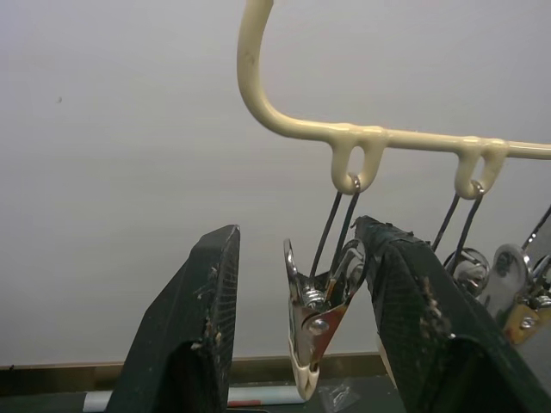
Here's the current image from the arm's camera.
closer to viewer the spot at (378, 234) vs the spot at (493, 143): The spot at (378, 234).
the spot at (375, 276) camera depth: 86mm.
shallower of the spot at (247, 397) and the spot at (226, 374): The spot at (226, 374).
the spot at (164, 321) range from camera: 64mm.
